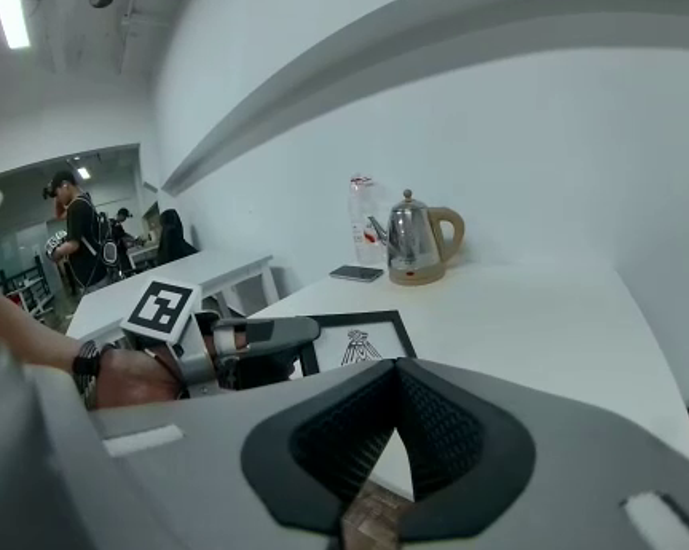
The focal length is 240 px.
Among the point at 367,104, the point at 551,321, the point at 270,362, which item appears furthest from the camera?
the point at 367,104

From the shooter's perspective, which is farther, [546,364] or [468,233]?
[468,233]

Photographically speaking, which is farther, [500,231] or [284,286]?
[284,286]

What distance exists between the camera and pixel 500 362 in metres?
0.294

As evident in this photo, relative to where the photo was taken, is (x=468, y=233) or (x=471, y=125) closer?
(x=471, y=125)

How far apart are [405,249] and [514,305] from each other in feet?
0.958

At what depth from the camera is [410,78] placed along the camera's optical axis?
54.5 cm

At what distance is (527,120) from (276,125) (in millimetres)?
1037

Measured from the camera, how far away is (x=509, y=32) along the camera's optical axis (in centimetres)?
31.8

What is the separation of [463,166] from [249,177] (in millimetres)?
1206

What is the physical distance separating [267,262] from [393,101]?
989mm

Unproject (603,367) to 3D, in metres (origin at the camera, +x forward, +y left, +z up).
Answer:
(0.200, -0.331, -0.142)

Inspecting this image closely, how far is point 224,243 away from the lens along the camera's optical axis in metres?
1.979

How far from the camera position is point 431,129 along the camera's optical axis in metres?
0.572

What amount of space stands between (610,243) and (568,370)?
0.420m

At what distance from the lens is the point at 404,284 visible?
610mm

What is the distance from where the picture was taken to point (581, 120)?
306 millimetres

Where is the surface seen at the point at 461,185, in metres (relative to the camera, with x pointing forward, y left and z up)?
(0.579, -0.318, 0.246)

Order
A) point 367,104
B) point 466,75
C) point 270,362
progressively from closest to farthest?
point 270,362 < point 466,75 < point 367,104

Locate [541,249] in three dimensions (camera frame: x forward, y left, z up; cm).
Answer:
(49.2, -50.7, 5.5)

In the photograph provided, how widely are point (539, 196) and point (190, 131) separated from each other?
2.036 m

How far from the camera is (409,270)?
0.590m

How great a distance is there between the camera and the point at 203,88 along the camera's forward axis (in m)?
1.161
